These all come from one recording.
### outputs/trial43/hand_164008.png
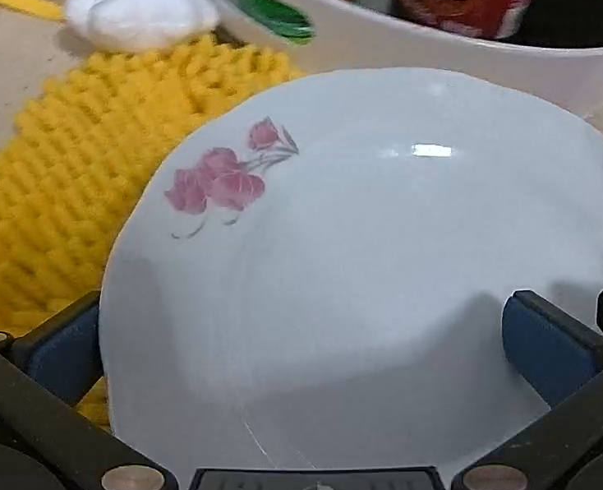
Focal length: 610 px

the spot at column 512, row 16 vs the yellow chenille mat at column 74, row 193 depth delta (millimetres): 36
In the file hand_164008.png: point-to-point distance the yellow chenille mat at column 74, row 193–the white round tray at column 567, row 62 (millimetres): 201
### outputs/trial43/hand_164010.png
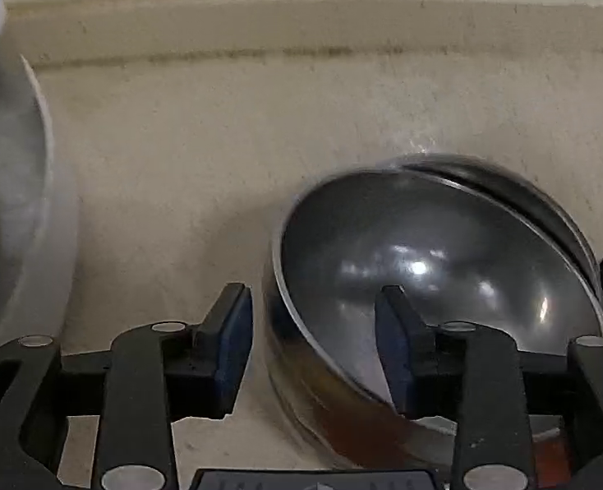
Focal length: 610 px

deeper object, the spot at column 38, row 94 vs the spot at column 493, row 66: spot at column 493, row 66
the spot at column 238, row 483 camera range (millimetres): 64
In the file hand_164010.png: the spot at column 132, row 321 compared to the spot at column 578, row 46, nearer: spot at column 132, row 321
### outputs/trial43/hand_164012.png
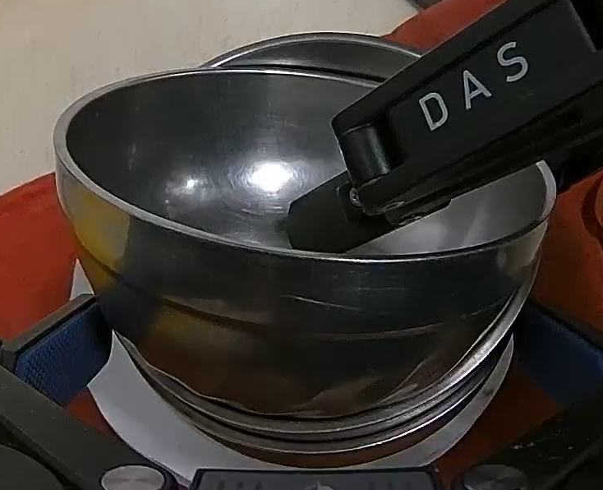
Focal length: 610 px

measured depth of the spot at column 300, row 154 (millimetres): 168
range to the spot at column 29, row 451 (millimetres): 70
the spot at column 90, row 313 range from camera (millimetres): 123
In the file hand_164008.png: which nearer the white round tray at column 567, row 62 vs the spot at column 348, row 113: spot at column 348, row 113
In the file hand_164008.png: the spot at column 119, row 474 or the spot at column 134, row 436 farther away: spot at column 134, row 436
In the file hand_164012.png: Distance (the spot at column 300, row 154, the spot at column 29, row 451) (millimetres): 116
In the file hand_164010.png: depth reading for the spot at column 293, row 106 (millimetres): 344
